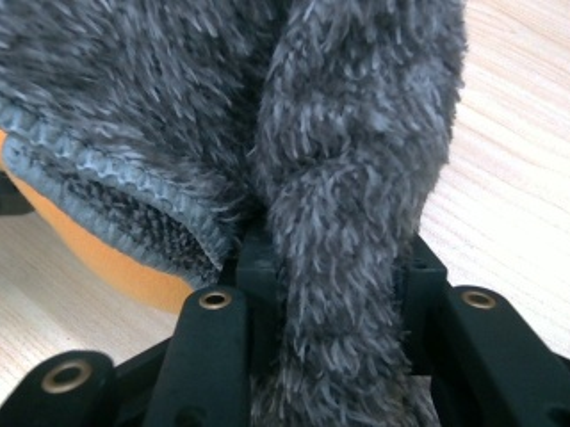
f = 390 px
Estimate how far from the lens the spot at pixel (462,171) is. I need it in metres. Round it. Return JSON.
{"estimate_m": 0.19}

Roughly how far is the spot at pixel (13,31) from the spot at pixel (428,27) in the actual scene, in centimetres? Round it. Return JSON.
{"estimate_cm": 8}

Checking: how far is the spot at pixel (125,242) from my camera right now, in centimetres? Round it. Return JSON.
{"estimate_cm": 9}

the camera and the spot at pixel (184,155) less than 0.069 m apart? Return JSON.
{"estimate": false}

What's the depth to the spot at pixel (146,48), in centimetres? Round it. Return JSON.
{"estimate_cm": 8}

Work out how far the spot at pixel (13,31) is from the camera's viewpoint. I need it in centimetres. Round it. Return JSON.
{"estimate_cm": 7}

